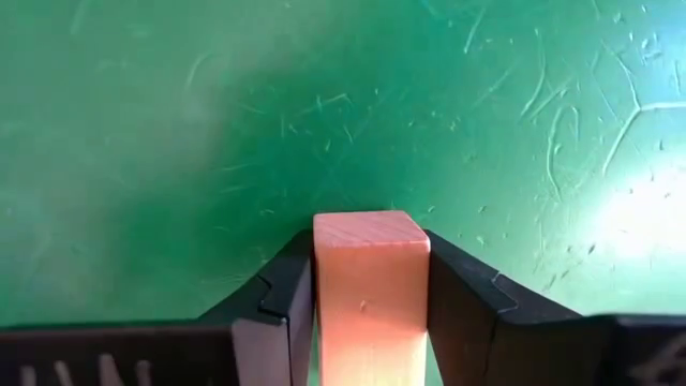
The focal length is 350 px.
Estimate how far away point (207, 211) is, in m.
0.107
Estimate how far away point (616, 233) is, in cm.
13.8
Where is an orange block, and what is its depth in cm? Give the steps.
Pixel: (372, 247)
Edge pixels: (317, 298), (427, 298)
Apparent size = 427 - 317 = 110 px
Physical size ≈ 2.9 cm
Distance from the camera = focal length × physical size / apparent size = 350 × 2.9 / 110 = 9.2 cm
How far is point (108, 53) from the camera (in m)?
0.093
